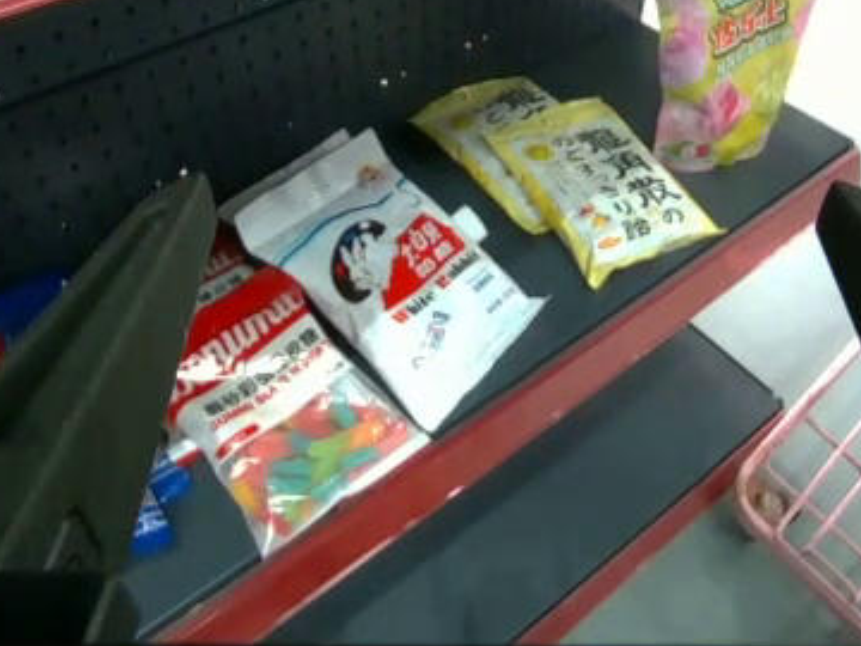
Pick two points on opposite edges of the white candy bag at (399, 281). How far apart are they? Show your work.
Real span ≈ 20.8 cm
Edges: (294, 176), (487, 369)
Apparent span = √((487 − 294)² + (369 − 176)²) = 273 px
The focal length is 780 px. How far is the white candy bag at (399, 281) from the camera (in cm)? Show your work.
Depth = focal length × real span / apparent span = 780 × 20.8 / 273 = 59.4 cm
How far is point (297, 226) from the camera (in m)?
0.58
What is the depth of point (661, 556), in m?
0.96
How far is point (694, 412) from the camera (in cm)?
96.4
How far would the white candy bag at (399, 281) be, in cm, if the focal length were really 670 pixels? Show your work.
Depth = focal length × real span / apparent span = 670 × 20.8 / 273 = 51.0 cm
